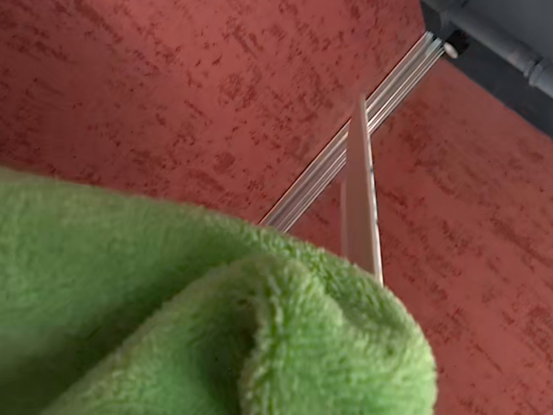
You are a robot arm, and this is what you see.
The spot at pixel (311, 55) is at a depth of 67.3 cm.
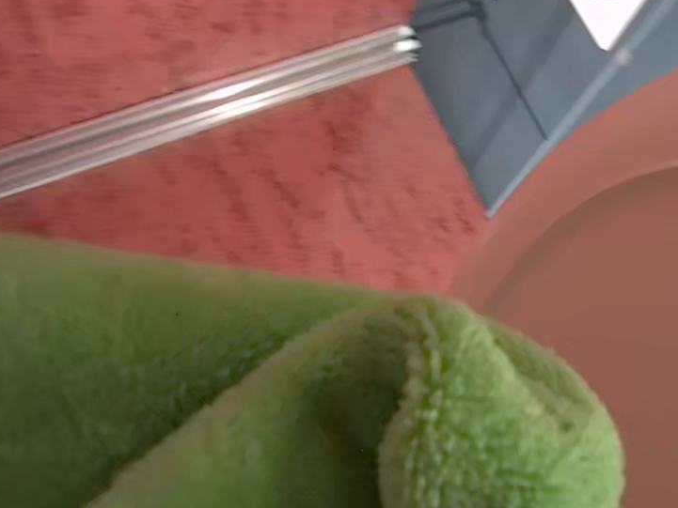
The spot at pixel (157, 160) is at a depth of 81.3 cm.
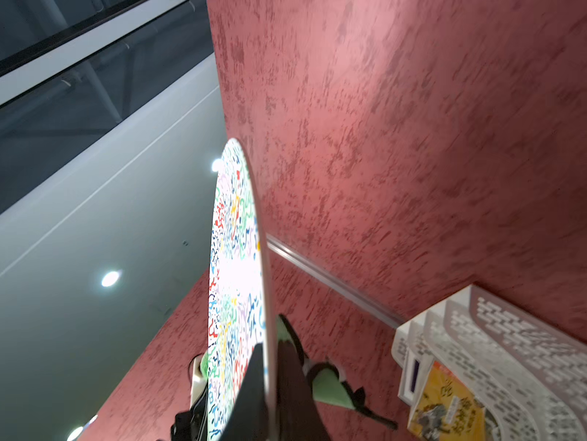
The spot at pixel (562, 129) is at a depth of 32.1 cm.
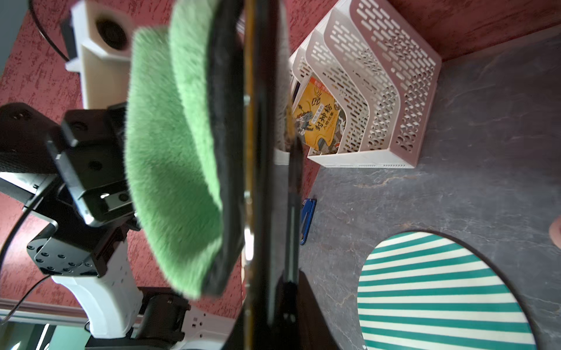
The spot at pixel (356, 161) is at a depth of 54.3 cm.
